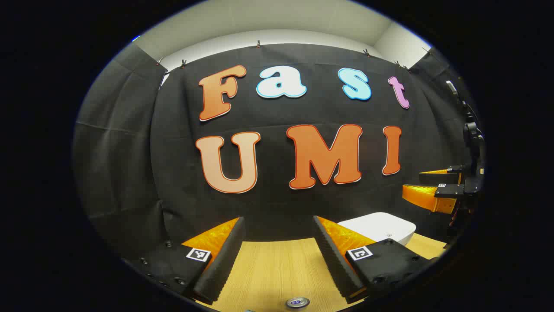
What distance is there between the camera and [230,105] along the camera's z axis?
0.558 m

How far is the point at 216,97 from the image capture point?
1.833ft

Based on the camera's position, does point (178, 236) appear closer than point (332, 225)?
No

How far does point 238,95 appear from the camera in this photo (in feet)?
1.818

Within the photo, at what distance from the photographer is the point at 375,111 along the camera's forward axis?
1.726ft

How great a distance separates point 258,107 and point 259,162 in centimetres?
26.6

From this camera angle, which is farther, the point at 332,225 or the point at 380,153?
the point at 380,153

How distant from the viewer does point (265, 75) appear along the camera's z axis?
53.6 cm

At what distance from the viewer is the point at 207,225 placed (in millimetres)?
572

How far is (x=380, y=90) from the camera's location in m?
0.508

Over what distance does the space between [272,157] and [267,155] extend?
0.022 metres

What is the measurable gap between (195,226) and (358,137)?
939 millimetres

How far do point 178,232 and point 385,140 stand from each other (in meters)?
1.226

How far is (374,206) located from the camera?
55.2cm

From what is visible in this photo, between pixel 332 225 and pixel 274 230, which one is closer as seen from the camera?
pixel 332 225

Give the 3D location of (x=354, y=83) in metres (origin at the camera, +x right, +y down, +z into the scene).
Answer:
(0.388, -0.428, 0.516)

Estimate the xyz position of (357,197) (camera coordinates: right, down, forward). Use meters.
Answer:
(0.383, 0.211, 0.555)
